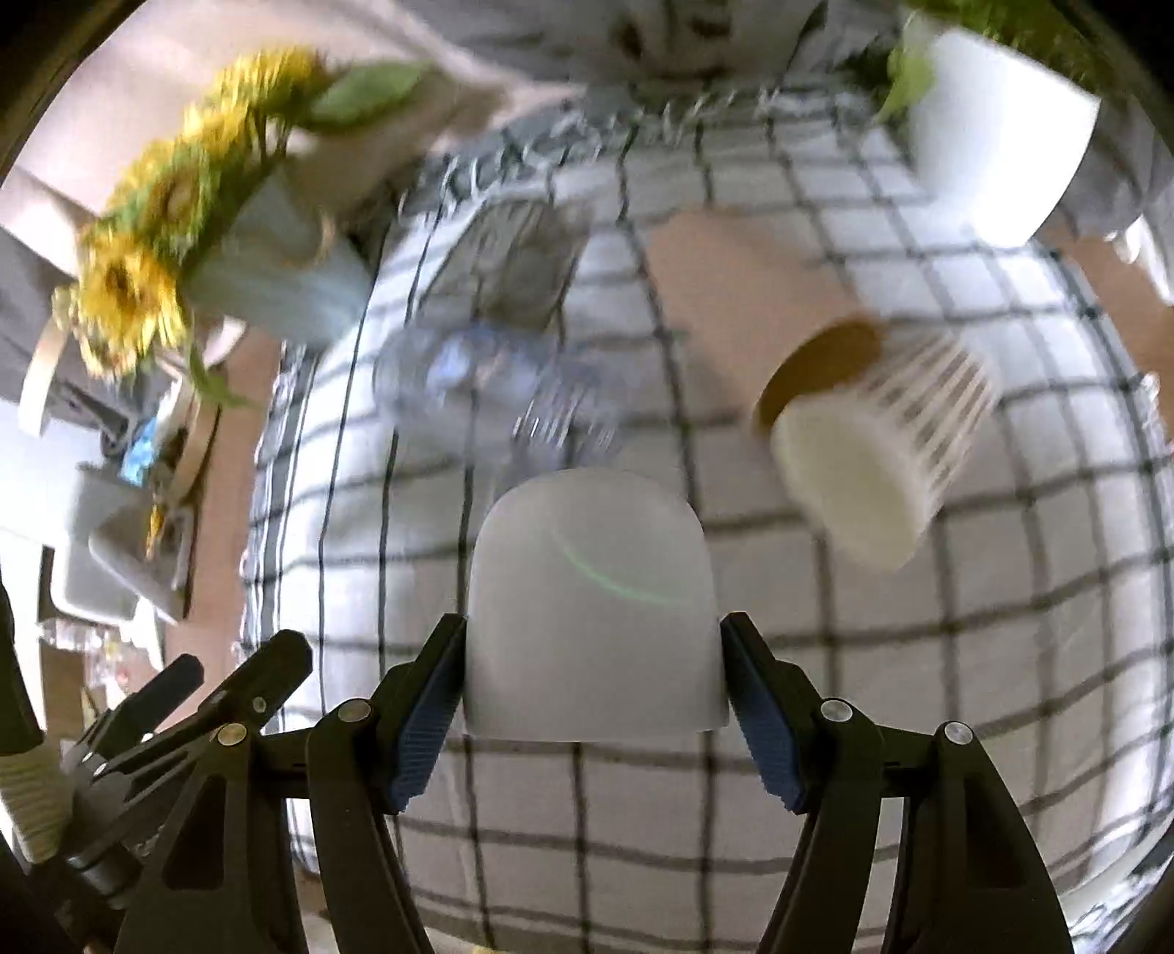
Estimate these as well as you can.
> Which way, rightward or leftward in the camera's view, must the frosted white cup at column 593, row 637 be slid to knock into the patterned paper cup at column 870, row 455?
rightward
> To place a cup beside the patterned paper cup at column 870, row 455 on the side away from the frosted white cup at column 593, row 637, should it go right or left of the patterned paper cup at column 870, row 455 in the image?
right
